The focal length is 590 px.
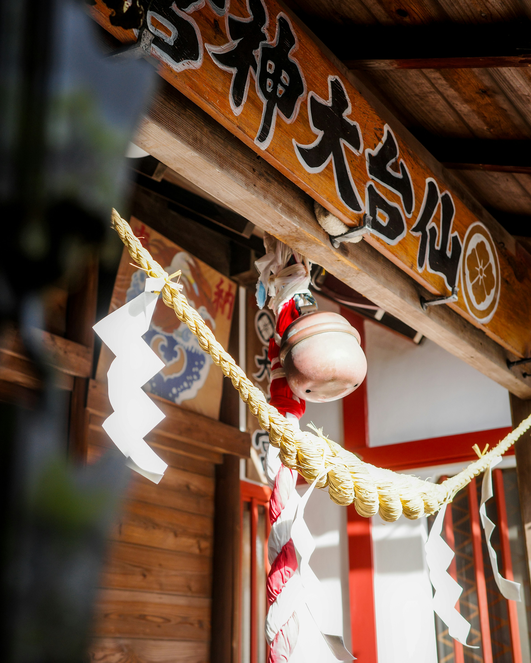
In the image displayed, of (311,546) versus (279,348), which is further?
(279,348)

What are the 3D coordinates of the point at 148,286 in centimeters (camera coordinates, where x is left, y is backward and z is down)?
(31, -160, -12)

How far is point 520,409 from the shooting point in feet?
12.1

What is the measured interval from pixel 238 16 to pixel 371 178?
0.85 m

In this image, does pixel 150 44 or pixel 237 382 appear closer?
pixel 150 44

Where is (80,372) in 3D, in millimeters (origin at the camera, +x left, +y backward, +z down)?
(1109, -3564, 248)

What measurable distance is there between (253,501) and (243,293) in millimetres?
1821

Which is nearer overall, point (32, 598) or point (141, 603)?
point (32, 598)

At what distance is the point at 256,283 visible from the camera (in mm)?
5234

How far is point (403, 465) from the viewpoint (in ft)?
16.1

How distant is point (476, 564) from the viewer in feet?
14.4

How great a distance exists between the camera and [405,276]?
2672mm

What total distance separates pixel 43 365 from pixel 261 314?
17.2ft

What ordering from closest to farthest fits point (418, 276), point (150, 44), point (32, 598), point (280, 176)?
1. point (32, 598)
2. point (150, 44)
3. point (280, 176)
4. point (418, 276)

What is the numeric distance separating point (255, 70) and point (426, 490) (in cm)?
154

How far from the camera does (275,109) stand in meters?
1.84

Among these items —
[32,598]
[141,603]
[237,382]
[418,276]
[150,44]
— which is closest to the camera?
[32,598]

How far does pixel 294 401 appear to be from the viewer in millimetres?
2158

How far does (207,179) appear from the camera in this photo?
1.75m

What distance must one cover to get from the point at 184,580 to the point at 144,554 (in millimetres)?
443

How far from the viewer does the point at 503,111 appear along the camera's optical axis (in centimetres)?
275

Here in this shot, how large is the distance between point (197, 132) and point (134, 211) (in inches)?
105

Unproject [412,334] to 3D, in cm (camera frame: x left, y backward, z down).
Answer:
(-127, -512, 3)
